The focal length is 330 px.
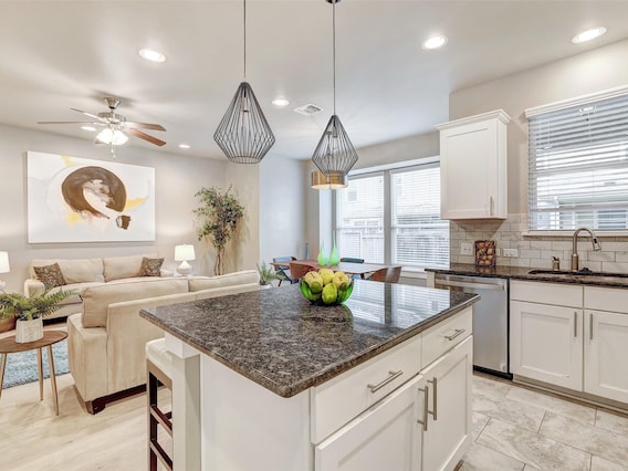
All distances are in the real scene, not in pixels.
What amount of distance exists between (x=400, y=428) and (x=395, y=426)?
1.8 inches

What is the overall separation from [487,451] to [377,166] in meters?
4.40

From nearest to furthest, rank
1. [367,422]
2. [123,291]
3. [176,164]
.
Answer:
[367,422]
[123,291]
[176,164]

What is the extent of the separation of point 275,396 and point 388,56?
281 centimetres

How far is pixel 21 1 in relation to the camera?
2137 millimetres

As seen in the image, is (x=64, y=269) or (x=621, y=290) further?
(x=64, y=269)

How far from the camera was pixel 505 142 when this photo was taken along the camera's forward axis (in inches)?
121

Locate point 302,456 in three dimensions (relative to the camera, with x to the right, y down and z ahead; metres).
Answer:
(-0.03, 0.57, 0.85)

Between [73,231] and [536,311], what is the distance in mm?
6048

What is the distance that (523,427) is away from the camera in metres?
2.13

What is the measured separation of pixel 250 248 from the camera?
609 cm

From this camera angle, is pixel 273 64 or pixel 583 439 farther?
pixel 273 64

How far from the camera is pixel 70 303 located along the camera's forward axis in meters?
4.55

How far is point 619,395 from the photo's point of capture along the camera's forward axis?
219cm

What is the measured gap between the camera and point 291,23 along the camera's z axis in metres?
2.36

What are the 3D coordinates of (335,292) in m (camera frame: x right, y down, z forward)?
(0.10, 0.27, 1.54)

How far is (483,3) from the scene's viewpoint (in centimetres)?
214

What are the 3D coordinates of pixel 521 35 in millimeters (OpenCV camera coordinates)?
(1576, -1518, 2484)

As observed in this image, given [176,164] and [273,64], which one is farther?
[176,164]

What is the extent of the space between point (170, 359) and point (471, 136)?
3048mm

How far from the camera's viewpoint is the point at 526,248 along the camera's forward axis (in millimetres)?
3026

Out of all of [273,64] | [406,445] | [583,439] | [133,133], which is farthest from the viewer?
[133,133]

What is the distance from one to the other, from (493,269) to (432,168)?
2603 millimetres
